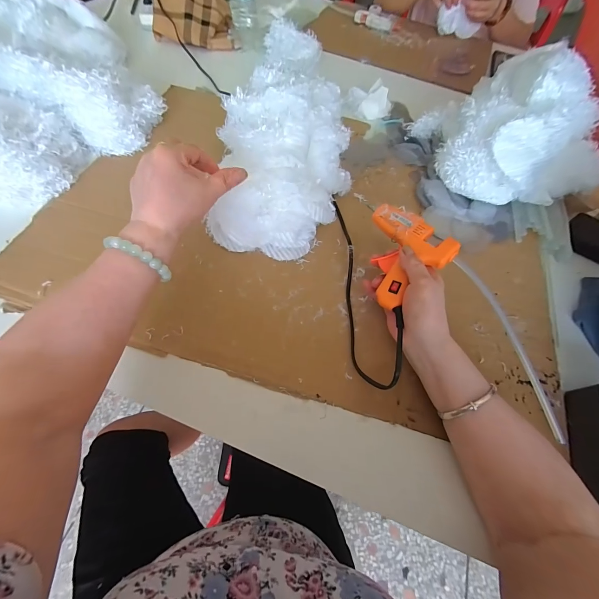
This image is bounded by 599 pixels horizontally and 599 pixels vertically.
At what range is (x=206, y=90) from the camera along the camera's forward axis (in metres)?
0.608

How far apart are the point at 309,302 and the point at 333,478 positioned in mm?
285

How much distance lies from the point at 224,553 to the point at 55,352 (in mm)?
224

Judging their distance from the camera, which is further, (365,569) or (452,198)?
(365,569)

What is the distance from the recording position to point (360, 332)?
363mm

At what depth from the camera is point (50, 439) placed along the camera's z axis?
0.645 feet

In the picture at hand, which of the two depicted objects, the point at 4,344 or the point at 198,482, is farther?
the point at 198,482

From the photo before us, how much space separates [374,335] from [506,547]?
0.221m

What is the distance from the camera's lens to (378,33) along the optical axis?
816mm

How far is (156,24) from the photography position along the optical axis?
2.323 ft

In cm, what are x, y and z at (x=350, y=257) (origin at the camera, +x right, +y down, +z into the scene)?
(7.1, -5.9, 40.1)

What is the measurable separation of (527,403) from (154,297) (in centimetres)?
46.2

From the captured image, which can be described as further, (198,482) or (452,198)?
(198,482)

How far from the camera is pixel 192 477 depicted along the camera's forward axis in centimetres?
95.3

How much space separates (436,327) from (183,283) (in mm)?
306

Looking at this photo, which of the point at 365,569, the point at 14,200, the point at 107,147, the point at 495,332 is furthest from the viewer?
the point at 365,569

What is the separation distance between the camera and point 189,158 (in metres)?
0.302

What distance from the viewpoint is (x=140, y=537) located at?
0.487 m

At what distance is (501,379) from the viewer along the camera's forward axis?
35.0cm

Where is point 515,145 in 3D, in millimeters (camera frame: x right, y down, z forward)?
(318, -227, 423)

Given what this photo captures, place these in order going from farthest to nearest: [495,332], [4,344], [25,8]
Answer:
[25,8] > [495,332] > [4,344]

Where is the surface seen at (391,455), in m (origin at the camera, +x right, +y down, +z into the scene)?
(0.135, 0.229, 0.423)

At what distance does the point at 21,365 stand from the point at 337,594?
285 mm
